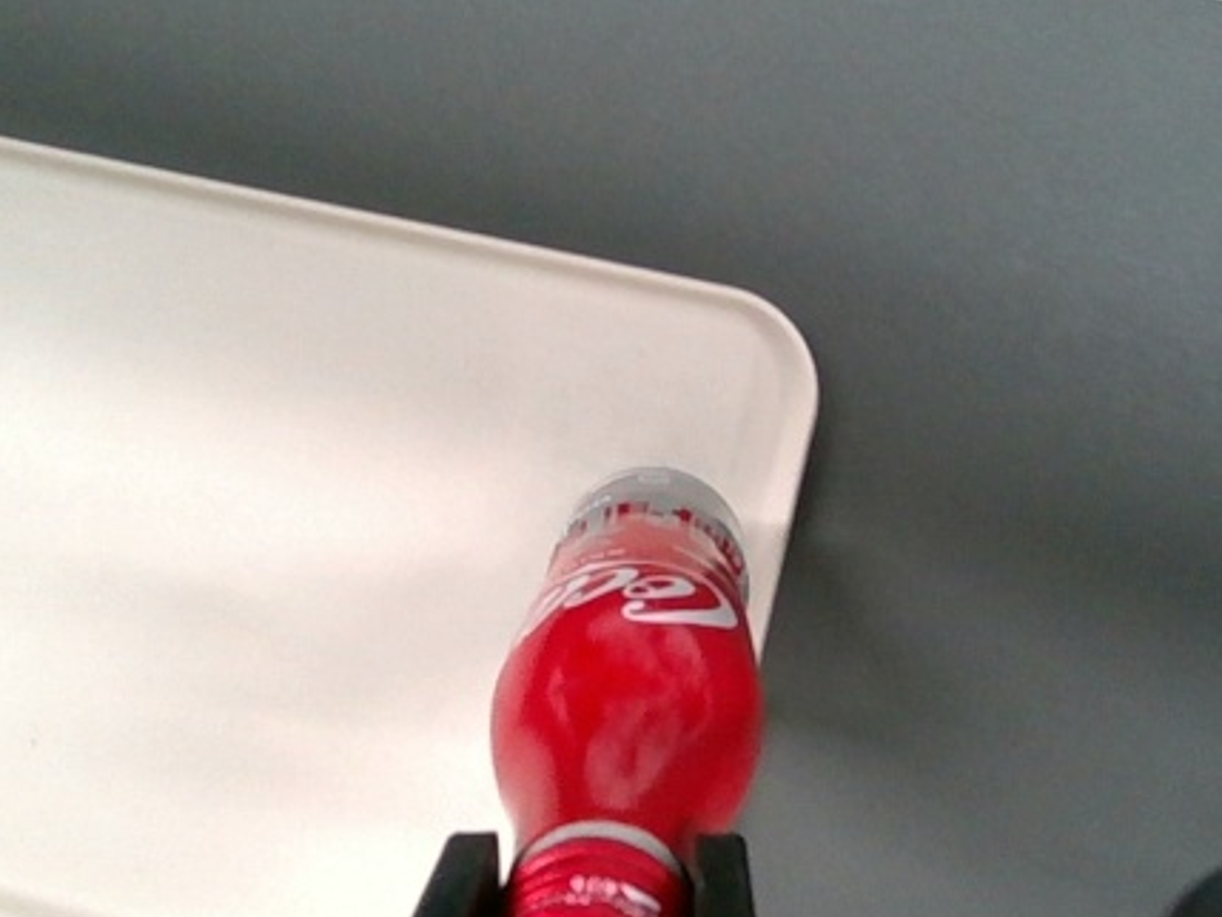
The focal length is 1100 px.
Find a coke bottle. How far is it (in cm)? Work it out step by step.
Location: (630, 704)
Edge pixels: (496, 781), (749, 784)
Apparent size = √((749 − 496)² + (784 − 781)²) = 253 px
Actual size ≈ 4.4 cm
Depth = focal length × actual size ÷ apparent size = 1100 × 4.4 ÷ 253 = 19.1 cm
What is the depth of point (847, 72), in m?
0.375
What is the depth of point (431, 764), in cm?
38.4
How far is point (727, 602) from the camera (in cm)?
21.8
